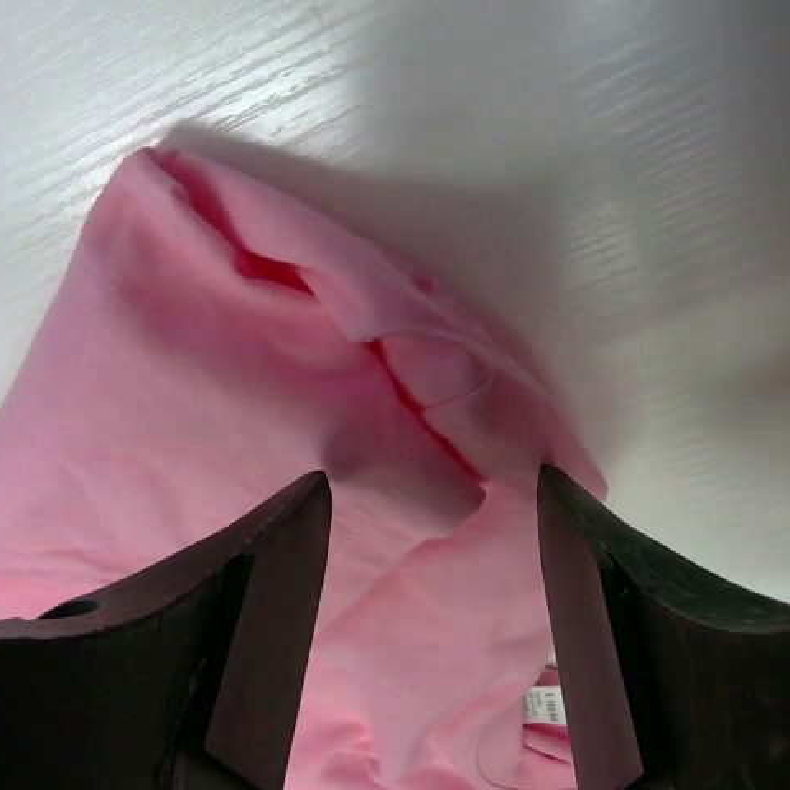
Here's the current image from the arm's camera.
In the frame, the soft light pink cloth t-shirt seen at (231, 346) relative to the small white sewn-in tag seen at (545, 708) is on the left.
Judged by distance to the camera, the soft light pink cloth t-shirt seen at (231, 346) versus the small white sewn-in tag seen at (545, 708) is closer.
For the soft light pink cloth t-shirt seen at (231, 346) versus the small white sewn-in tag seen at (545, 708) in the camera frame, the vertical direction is up.
